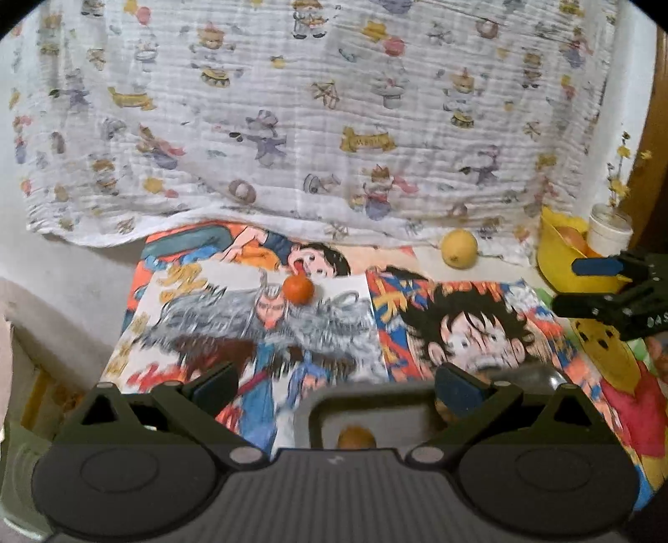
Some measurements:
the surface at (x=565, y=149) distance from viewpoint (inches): 15
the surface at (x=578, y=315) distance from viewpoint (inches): 7
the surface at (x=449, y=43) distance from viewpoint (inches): 11
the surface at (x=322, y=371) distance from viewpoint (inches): 11
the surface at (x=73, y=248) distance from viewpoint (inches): 16
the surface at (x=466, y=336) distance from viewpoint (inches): 13
